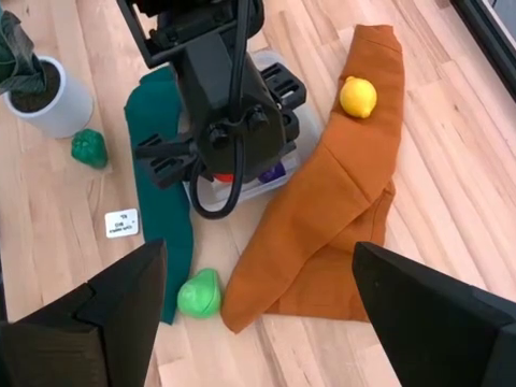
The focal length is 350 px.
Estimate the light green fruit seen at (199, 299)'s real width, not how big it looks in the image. My estimate is 5 cm.
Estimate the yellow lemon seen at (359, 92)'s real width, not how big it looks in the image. My estimate is 4 cm.
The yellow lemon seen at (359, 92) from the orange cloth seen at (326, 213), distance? approx 16 cm
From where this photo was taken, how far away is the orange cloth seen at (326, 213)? 39 cm, roughly.
